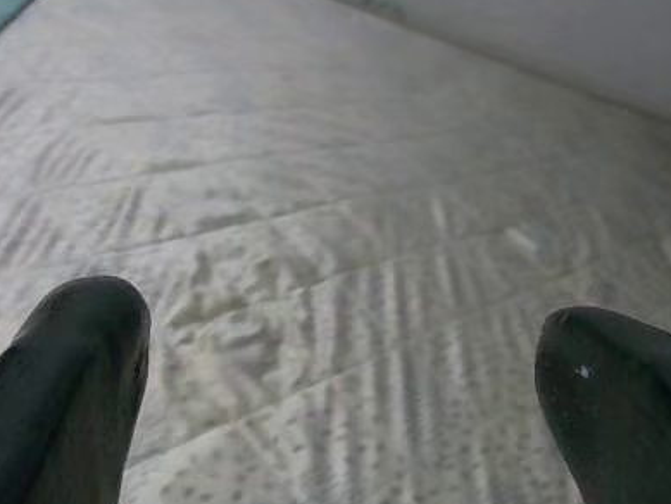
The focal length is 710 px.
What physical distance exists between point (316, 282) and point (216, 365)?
0.15m

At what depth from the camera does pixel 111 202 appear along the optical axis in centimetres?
62.2

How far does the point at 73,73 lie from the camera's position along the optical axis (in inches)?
30.26

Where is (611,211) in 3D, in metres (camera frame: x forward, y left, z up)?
(1.015, -0.389, 0.056)

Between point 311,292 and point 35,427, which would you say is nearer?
point 35,427

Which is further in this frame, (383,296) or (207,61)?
(207,61)

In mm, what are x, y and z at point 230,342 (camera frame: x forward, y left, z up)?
(542, 82, -71)

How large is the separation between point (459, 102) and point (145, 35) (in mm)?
491

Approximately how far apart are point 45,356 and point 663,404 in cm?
6.5

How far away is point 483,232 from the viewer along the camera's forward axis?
831 mm

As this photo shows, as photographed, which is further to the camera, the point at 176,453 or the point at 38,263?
the point at 38,263

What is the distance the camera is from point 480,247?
80.1 cm

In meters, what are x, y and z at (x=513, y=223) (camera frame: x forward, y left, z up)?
(0.875, -0.217, 0.034)

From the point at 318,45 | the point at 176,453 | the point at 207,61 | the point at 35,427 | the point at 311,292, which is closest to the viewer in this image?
the point at 35,427

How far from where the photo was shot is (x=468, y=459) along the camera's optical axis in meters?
0.54

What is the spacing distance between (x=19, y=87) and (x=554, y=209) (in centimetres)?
66.9

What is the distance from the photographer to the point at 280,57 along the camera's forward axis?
1004mm

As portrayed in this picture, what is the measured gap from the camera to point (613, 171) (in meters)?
1.13

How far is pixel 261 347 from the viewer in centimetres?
55.1

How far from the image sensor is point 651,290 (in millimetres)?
875

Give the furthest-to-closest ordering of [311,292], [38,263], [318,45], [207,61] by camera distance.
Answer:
[318,45], [207,61], [311,292], [38,263]

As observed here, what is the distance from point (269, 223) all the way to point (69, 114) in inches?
9.27

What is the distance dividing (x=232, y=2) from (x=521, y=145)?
0.50m
